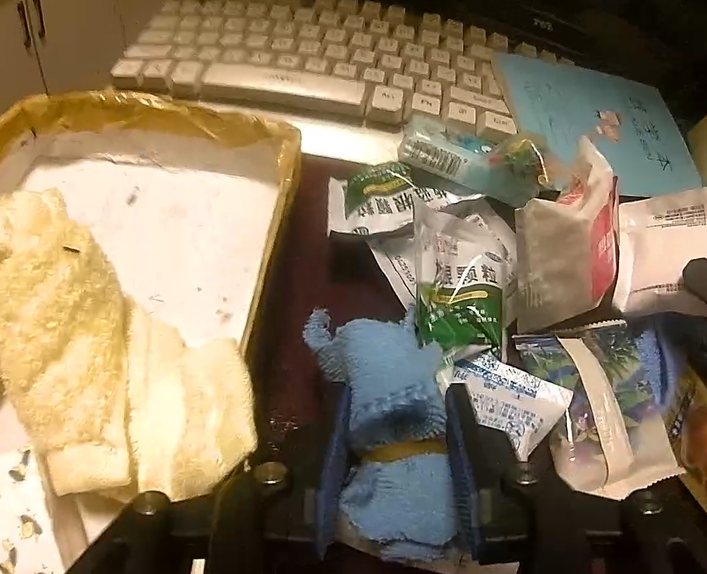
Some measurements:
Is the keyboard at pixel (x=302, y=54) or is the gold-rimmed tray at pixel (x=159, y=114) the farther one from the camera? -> The keyboard
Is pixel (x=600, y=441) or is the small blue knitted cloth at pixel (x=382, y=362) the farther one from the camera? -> Pixel (x=600, y=441)
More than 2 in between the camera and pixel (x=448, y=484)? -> Yep
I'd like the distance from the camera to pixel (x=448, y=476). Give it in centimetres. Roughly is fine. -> 11 cm
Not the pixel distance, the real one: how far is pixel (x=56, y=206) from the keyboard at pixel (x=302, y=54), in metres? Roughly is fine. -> 0.19 m
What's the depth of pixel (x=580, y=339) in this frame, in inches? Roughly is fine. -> 7 in
